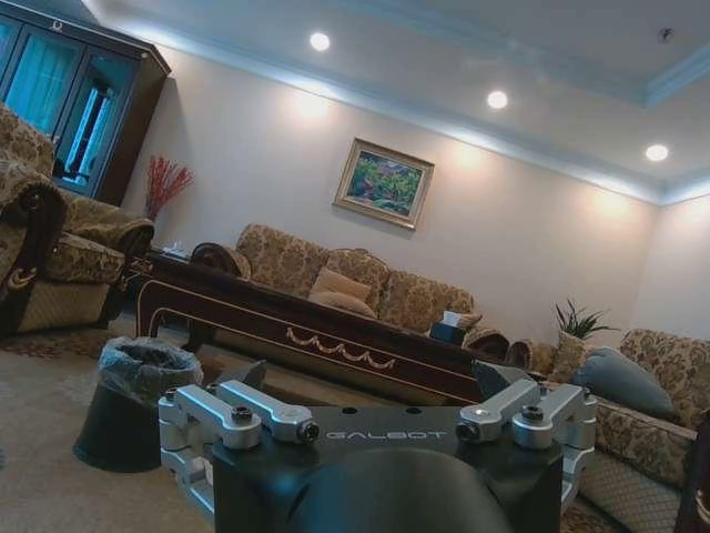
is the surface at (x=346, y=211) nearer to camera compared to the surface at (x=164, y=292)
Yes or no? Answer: no
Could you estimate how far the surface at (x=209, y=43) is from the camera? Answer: about 13.3 ft
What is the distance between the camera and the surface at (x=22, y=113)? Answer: about 11.6 ft
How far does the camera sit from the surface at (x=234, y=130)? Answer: about 13.2 ft
